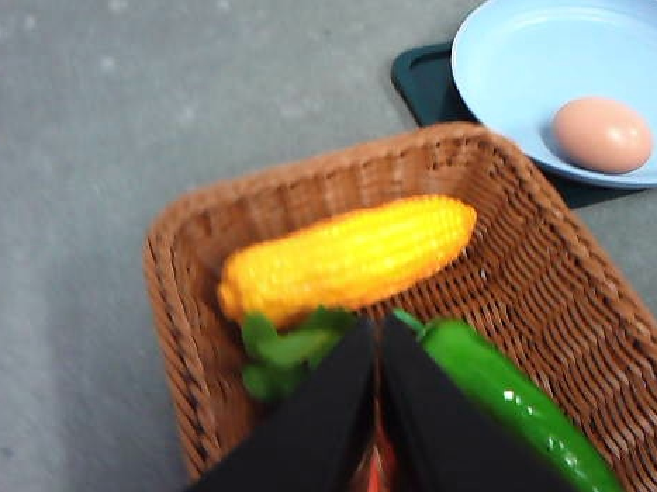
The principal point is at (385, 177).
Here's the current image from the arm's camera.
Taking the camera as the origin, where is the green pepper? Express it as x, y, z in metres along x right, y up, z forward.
0.053, -0.095, 0.277
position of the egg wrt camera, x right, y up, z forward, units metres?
0.130, 0.025, 0.383
